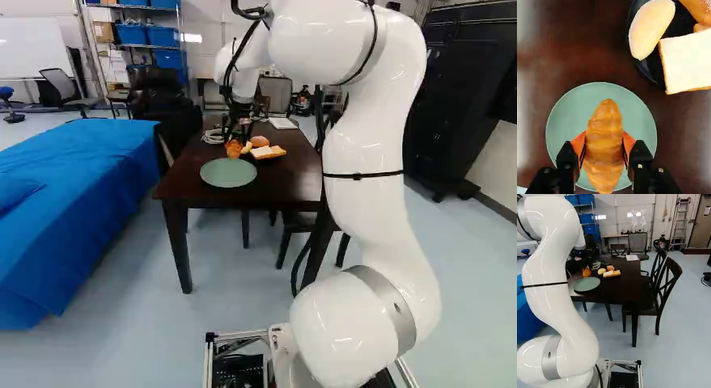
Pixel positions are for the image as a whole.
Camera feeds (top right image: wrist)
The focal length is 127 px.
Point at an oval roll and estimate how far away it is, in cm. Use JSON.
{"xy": [651, 27], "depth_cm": 22.2}
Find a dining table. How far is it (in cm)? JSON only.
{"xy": [529, 113], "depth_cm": 32.6}
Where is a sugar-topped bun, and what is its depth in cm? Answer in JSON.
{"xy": [701, 1], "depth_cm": 20.8}
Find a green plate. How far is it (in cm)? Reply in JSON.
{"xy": [567, 113], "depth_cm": 30.7}
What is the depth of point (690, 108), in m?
0.282
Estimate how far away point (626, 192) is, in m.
0.316
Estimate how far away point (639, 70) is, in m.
0.286
